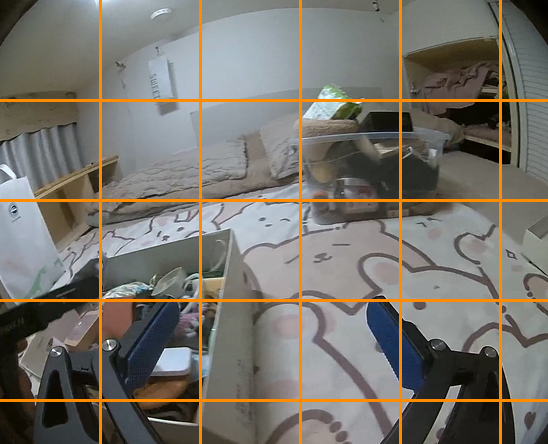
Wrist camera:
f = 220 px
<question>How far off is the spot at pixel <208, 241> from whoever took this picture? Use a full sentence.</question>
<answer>The depth at the spot at pixel <208, 241> is 0.316 metres.</answer>
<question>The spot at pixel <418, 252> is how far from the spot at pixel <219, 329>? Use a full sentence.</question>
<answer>The distance from the spot at pixel <219, 329> to the spot at pixel <418, 252> is 0.357 metres.</answer>
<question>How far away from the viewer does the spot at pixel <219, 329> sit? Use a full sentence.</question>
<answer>Relative to the camera, the spot at pixel <219, 329> sits at a depth of 0.152 metres.</answer>
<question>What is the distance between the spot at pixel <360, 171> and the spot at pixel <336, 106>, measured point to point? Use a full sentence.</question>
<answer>The estimated distance from the spot at pixel <336, 106> to the spot at pixel <360, 171> is 0.151 metres.</answer>
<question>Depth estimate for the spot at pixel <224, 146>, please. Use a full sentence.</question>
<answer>From the viewpoint of this photo, the spot at pixel <224, 146> is 1.023 metres away.</answer>
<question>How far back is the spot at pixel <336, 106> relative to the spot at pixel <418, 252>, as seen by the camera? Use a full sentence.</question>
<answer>The distance from the camera to the spot at pixel <336, 106> minus the distance to the spot at pixel <418, 252> comes out to 0.082 metres.</answer>
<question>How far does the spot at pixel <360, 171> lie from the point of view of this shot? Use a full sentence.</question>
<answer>The distance from the camera to the spot at pixel <360, 171> is 0.447 metres.</answer>
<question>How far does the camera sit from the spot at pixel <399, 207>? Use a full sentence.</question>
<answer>The depth at the spot at pixel <399, 207> is 0.464 metres.</answer>
